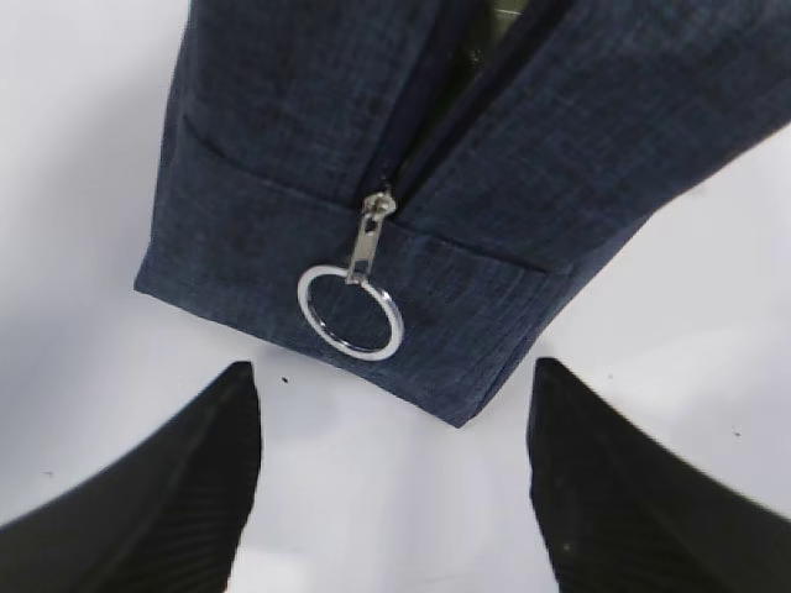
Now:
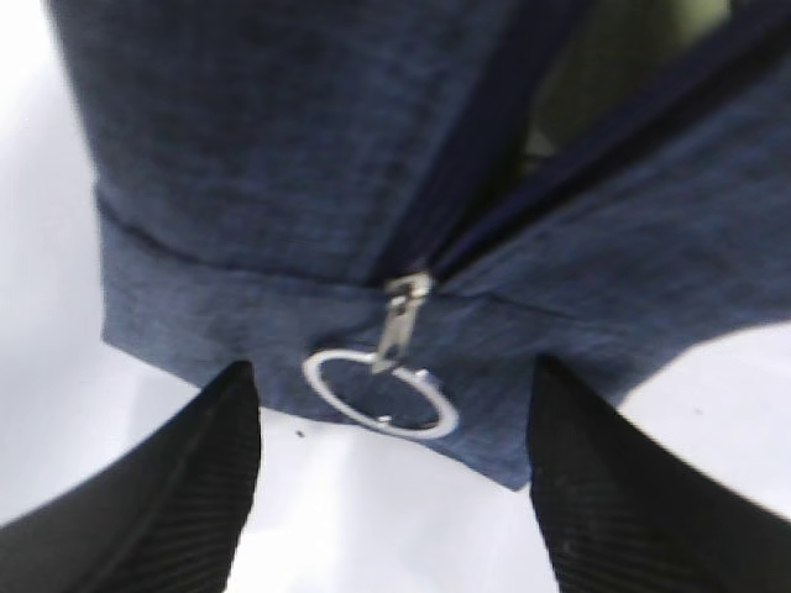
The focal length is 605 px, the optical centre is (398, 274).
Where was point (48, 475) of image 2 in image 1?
[88, 400]
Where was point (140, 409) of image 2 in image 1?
[164, 355]
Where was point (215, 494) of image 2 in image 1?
on the gripper
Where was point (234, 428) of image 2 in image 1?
on the gripper
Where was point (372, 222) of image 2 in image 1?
[357, 146]
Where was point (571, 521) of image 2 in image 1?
on the gripper
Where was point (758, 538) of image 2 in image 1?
on the gripper
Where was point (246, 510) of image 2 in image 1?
on the gripper
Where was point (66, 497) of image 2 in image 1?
on the gripper
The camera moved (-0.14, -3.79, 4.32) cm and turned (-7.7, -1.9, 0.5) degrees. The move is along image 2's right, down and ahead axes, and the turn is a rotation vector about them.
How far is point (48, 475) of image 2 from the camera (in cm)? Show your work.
In image 1: (88, 400)
Lens distortion: small
With the camera's turn undone = (88, 400) rotated by (7.7, 1.9, -0.5) degrees = (119, 318)
Parallax in y = 318 - 475 = -157 px
Pixels from centre = 318 - 274 = 44 px
Depth = (focal length · move down - pixels from centre · move ahead) / parallax = (605 · (-3.79) - 44 · 4.32) / (-157) = (-2292.95 - 190.08) / (-157) = -2483.03 / (-157) = 15.8 cm
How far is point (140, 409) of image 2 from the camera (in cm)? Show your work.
In image 1: (164, 355)
Lens distortion: small
With the camera's turn undone = (164, 355) rotated by (7.7, 1.9, -0.5) degrees = (189, 275)
Parallax in y = 275 - 409 = -134 px
Pixels from centre = 275 - 274 = 1 px
Depth = (focal length · move down - pixels from centre · move ahead) / parallax = (605 · (-3.79) - 1 · 4.32) / (-134) = (-2292.95 - 4.32) / (-134) = -2297.27 / (-134) = 17.1 cm
